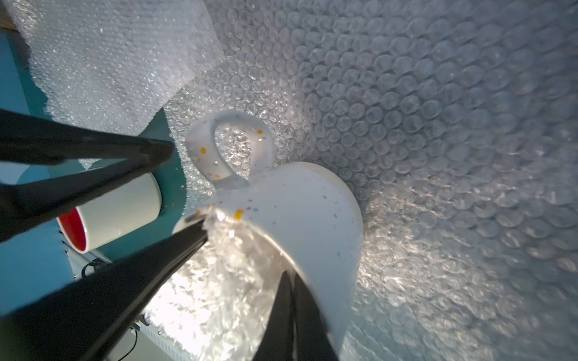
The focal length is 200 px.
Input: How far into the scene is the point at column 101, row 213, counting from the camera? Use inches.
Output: Approximately 8.4 inches.
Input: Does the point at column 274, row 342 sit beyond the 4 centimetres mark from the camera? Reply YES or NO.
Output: YES.
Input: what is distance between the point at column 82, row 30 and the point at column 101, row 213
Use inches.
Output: Approximately 9.1 inches.
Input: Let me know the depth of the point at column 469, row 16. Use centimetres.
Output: Approximately 10.2 centimetres.
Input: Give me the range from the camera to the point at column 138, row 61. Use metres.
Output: Approximately 0.224 metres.
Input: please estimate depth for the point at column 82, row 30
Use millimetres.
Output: Approximately 265 millimetres.
